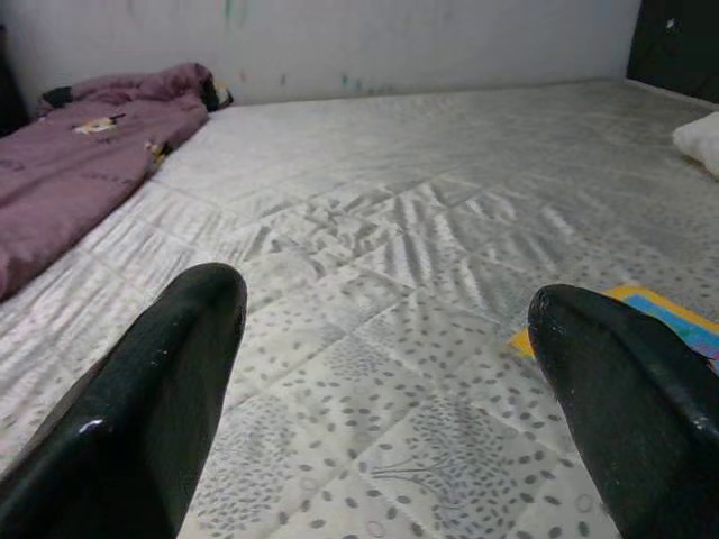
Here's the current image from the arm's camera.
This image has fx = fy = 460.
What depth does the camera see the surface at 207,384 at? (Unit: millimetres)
79
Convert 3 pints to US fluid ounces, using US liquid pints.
48 US fluid ounces
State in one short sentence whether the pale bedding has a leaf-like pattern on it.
Yes, the pale bedding has a leaf-like pattern.
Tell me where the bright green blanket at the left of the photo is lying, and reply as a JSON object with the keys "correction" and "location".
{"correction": "The blanket at the left is purple, not bright green.", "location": "on the pale patterned bedding"}
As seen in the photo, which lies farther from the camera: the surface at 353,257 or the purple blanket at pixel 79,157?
purple blanket at pixel 79,157
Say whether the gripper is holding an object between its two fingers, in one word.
No
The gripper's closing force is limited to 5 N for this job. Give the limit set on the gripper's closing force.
5 N
